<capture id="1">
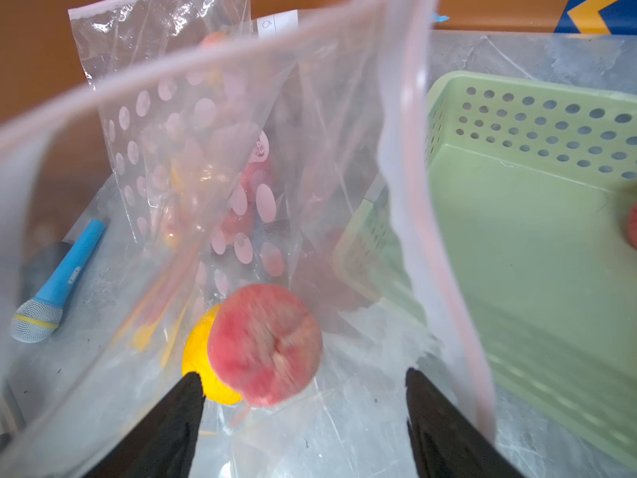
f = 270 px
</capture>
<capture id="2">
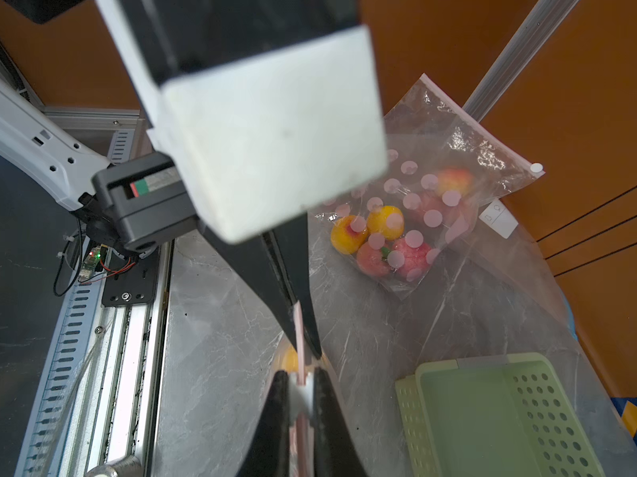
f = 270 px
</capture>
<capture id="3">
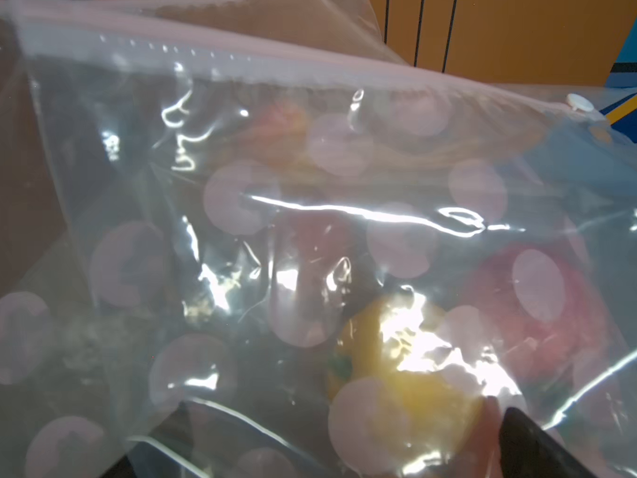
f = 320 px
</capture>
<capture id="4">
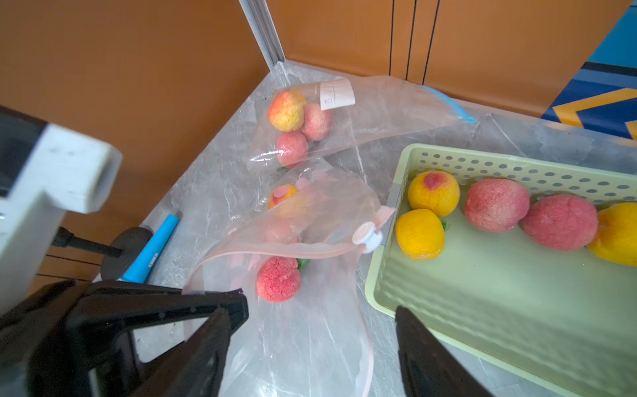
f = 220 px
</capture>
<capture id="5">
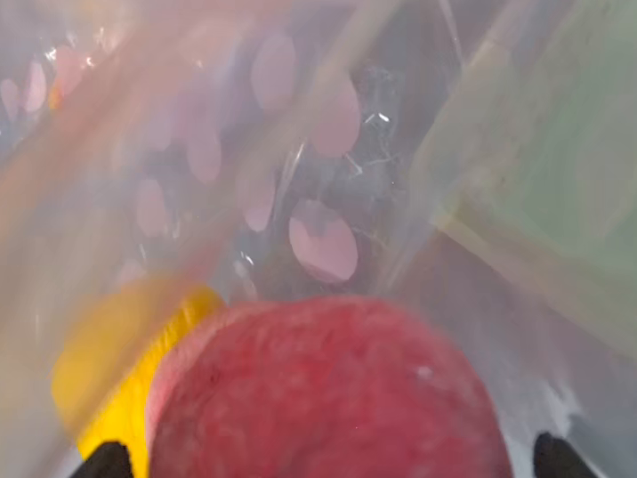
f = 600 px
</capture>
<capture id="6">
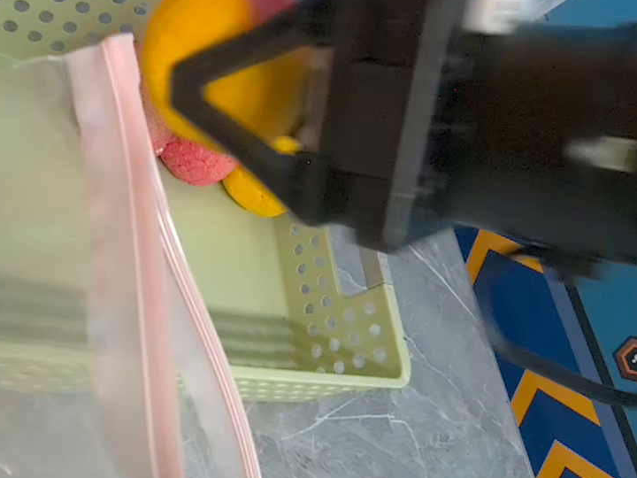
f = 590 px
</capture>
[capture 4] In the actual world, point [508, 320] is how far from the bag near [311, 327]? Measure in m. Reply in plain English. The bag near [311, 327] lies at a distance from point [508, 320] of about 0.245m.
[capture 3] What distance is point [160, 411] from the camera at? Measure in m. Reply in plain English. Point [160, 411] appears at a camera distance of 0.129m.
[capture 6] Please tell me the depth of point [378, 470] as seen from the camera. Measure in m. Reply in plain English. Point [378, 470] lies at roughly 0.464m from the camera.
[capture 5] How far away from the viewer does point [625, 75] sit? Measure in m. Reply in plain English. Along the camera's viewing axis, point [625, 75] is 0.262m out.
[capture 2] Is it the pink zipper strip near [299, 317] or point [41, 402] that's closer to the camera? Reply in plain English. Looking at the pink zipper strip near [299, 317] and point [41, 402], what sits nearer the lens is the pink zipper strip near [299, 317].
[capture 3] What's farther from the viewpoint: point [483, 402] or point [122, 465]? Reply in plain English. Between point [483, 402] and point [122, 465], the greater distance from the camera belongs to point [483, 402].
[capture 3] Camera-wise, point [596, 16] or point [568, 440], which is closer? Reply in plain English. From the camera's viewpoint, the closer of point [596, 16] and point [568, 440] is point [568, 440].
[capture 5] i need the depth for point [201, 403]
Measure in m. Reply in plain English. The range from the camera to point [201, 403] is 0.096m.
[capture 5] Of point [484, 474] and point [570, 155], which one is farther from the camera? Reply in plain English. Out of point [570, 155] and point [484, 474], the one further from the camera is point [570, 155].
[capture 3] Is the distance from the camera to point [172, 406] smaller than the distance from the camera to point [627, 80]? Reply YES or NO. YES
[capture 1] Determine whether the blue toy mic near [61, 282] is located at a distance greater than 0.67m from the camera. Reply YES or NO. NO
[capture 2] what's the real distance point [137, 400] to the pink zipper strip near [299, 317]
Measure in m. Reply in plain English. Going straight from point [137, 400] to the pink zipper strip near [299, 317] covers 0.373m.
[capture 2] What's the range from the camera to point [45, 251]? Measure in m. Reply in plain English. The distance between the camera and point [45, 251] comes out to 0.396m.
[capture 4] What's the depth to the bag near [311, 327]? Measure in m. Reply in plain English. The distance between the camera and the bag near [311, 327] comes out to 0.321m.
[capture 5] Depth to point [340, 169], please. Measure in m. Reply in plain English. The distance between the lens and point [340, 169] is 0.315m.
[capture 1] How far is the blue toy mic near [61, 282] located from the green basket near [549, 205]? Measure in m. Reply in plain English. The blue toy mic near [61, 282] and the green basket near [549, 205] sit about 0.607m from each other.
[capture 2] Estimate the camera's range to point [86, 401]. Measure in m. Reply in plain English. Point [86, 401] appears at a camera distance of 0.331m.
